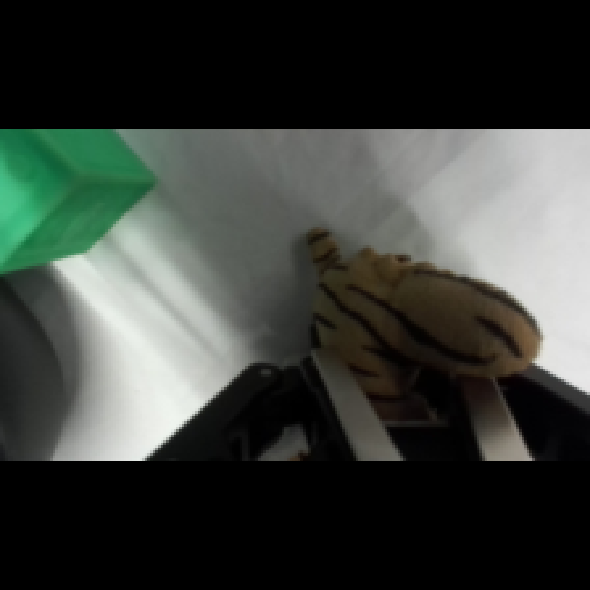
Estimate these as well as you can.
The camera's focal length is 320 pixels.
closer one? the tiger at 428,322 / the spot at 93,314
tiger at 428,322
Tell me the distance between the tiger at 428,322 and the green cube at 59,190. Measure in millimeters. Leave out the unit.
122
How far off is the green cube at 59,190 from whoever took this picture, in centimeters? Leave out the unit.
10.1
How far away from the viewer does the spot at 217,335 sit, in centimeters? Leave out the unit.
16.5
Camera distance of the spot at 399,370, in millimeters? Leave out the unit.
103
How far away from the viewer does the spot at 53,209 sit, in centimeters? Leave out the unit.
10.4
